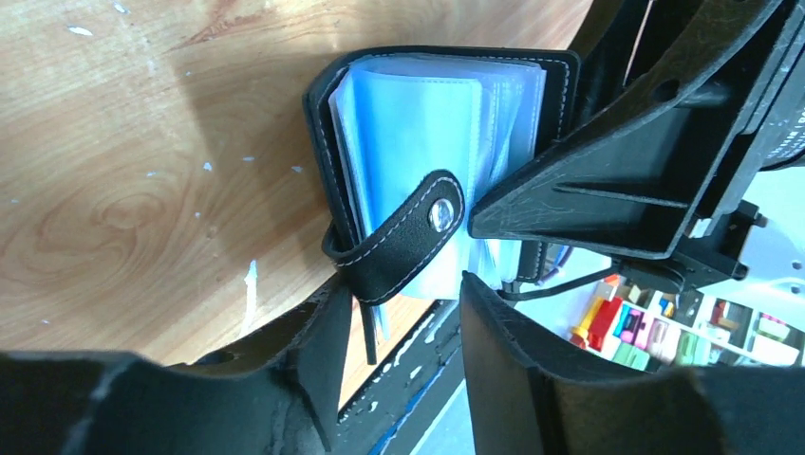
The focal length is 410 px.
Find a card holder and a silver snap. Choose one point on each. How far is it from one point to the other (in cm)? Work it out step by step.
Card holder: at (378, 261), depth ≈ 12.6 cm
Silver snap: at (442, 213), depth ≈ 13.6 cm
Gap across the image ≈ 2.5 cm
Depth gap = 13.6 - 12.6 = 1.0 cm
Total distance = √(gap across the image² + depth gap²) = √(2.5² + 1.0²) = 2.7 cm
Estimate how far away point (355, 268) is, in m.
0.126
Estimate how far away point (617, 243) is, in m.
0.163
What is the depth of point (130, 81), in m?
0.106
